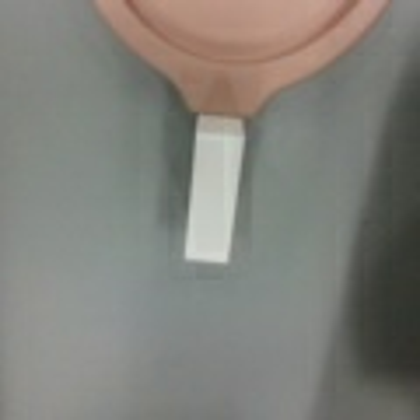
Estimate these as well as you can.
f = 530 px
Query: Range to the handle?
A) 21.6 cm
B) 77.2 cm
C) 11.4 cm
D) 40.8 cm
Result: A
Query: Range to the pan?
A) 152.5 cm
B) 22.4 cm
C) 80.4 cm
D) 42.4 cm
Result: B
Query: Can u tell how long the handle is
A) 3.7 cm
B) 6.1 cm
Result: B
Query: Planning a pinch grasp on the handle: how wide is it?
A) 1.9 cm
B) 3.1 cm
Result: A
